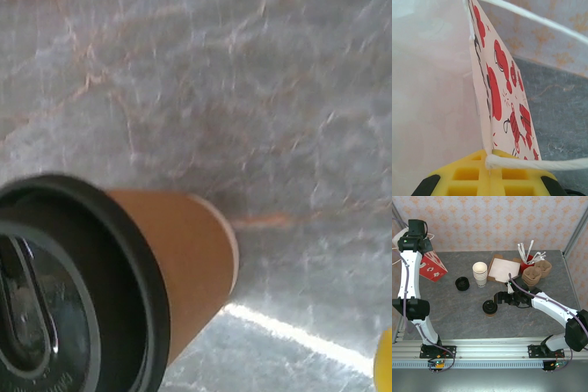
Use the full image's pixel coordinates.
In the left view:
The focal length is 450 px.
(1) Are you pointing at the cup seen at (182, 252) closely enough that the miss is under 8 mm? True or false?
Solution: false
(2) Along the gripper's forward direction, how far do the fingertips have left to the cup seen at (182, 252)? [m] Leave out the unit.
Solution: 0.061
